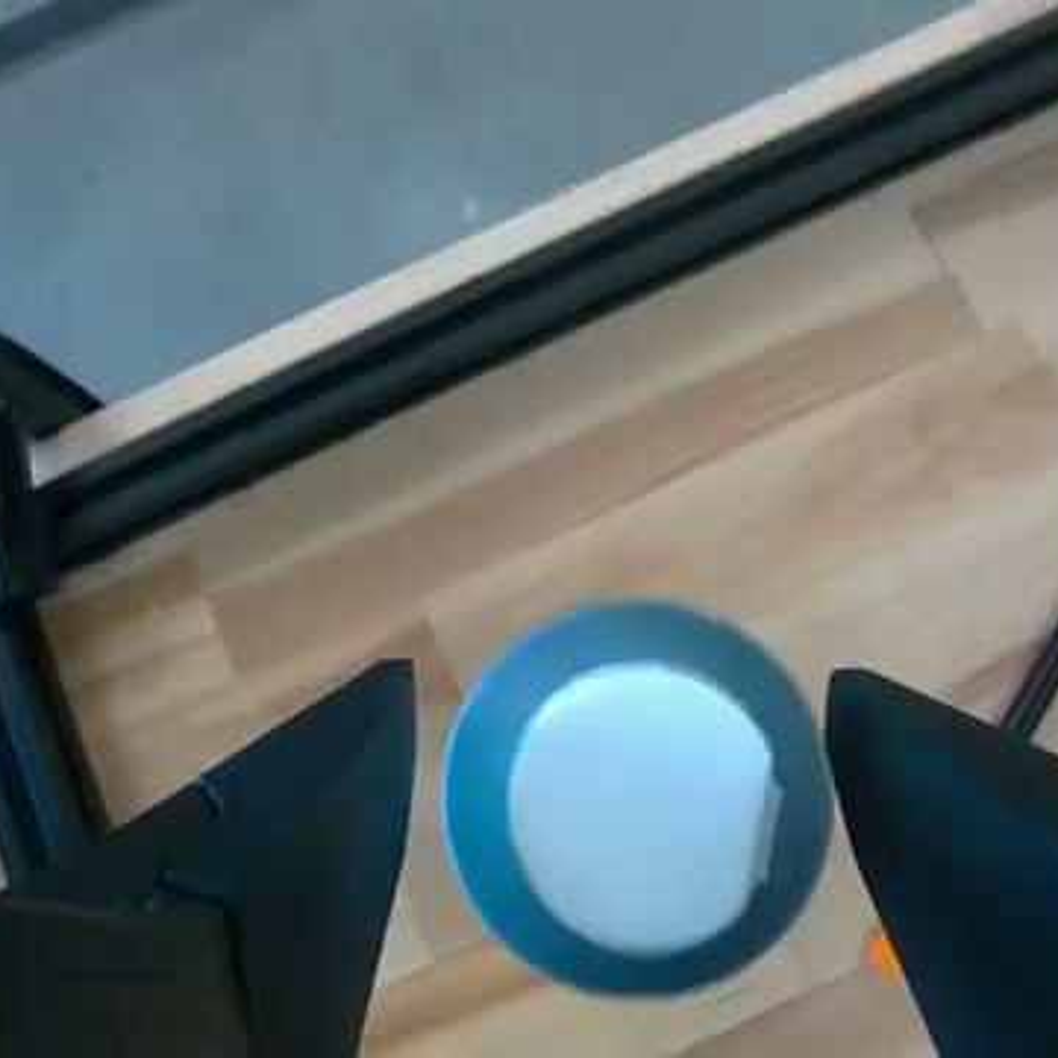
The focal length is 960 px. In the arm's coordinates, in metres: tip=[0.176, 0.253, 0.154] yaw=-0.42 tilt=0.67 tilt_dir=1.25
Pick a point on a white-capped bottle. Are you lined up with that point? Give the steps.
White-capped bottle: pixel (624, 792)
Where the gripper would land, going straight down: (625, 704)
Error right in the image ≈ 0.000 m
Error up in the image ≈ -0.011 m
Image right, in the arm's axes = (cos(yaw), sin(yaw)) = (cos(-0.42), sin(-0.42)) = (0.913, -0.408)
Image up, in the arm's axes = (-sin(yaw), cos(yaw)) = (0.408, 0.913)
Move = error right × image right + error up × image up = 0.000 × (0.913, -0.408) + (-0.011) × (0.408, 0.913) = (-0.004, -0.010) m
Goal = tip + move = (0.176, 0.253) + (-0.004, -0.010) = (0.172, 0.243) m
Length of the move = √((-0.004)² + (-0.010)²) = 0.011 m
Lined up (within 0.02 m)? 0.011 < 0.02, so yes
